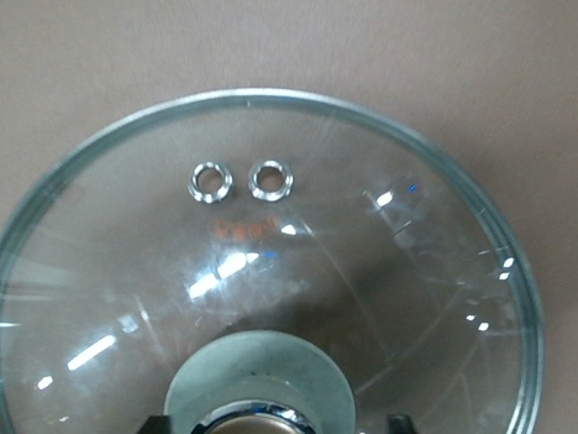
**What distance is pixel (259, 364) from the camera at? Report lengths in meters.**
Pixel (259, 364) sits about 0.167m away.

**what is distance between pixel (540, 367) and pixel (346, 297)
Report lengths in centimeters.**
I'd say 9.3cm.

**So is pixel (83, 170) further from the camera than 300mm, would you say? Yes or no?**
no

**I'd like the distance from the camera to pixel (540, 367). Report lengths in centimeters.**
Around 20.3cm.

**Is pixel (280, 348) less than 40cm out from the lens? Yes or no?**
yes

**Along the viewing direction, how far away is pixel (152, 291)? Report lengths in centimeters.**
The camera is 19.9cm from pixel (152, 291).

